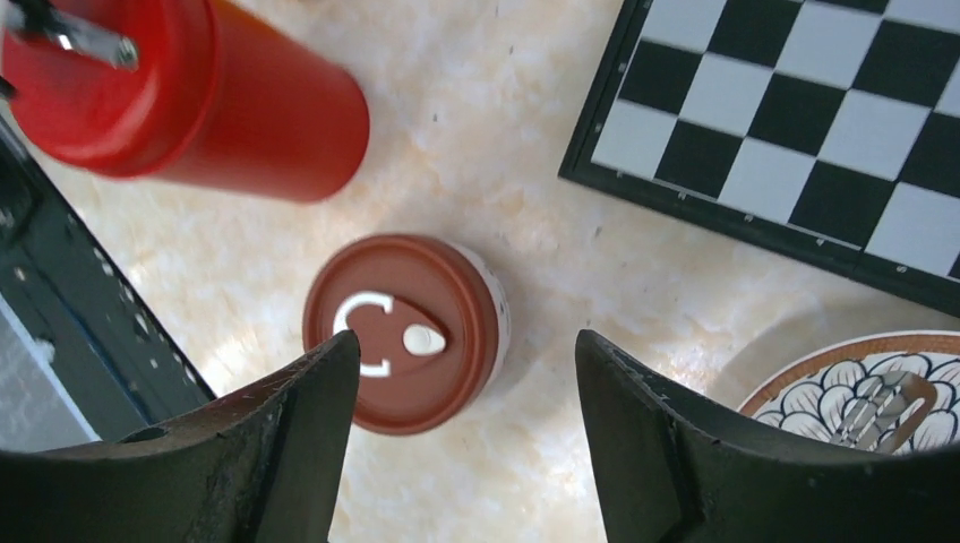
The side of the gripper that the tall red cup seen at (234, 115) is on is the left.
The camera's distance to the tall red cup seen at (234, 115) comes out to 23.1 centimetres.
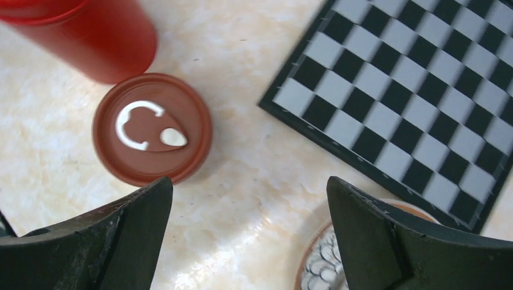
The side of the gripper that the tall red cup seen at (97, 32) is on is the left.
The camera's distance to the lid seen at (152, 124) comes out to 25.3 centimetres.
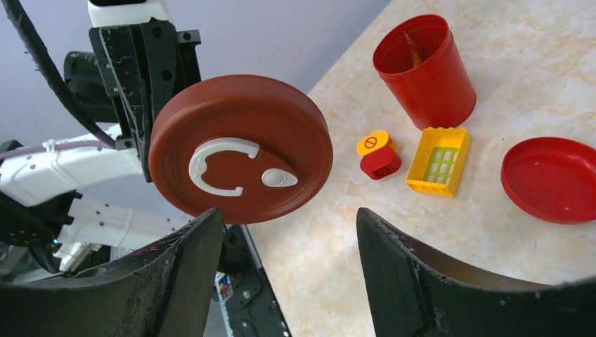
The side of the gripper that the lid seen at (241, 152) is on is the left.
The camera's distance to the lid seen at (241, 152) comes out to 17.6 centimetres.
